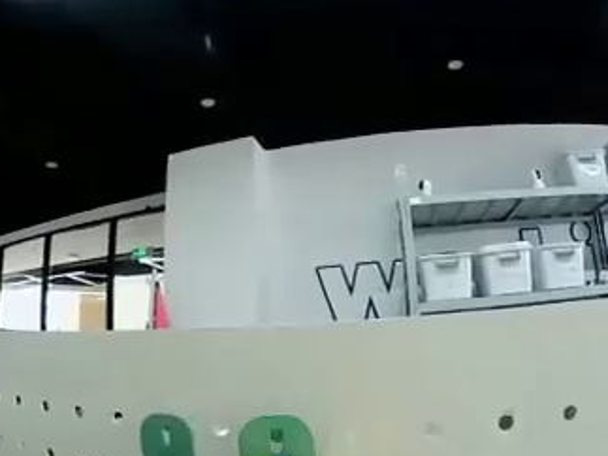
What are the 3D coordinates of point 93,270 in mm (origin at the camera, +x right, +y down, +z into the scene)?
(-2133, 386, 3622)

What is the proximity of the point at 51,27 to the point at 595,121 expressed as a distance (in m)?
3.888

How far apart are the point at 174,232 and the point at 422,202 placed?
1771mm

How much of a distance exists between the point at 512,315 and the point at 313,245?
2.605 metres

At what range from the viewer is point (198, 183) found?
2.922m

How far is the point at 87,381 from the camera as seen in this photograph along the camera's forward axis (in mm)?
151

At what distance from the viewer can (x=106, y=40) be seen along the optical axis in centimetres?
207.7

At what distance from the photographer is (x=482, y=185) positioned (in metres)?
2.491

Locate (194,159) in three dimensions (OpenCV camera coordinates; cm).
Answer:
(-83.9, -55.0, 299.7)

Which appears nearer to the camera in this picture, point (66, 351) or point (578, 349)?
point (578, 349)

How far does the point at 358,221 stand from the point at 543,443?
2.598 meters

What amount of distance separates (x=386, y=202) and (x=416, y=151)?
432 millimetres

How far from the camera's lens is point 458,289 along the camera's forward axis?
6.253 ft

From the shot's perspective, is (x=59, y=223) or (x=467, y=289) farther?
(x=59, y=223)

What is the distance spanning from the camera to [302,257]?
2.725 m

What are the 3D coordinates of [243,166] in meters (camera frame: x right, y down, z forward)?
(-0.436, -0.456, 2.893)

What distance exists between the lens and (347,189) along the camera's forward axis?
2762 millimetres

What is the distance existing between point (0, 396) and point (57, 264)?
4.373 m

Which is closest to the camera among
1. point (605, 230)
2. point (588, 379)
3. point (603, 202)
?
point (588, 379)

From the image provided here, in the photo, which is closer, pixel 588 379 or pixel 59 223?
pixel 588 379

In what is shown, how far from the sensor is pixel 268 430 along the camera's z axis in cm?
12.0

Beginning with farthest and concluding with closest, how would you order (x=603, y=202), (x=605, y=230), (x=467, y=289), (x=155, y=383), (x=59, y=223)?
(x=59, y=223)
(x=605, y=230)
(x=603, y=202)
(x=467, y=289)
(x=155, y=383)

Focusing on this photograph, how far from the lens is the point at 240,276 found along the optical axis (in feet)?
8.689
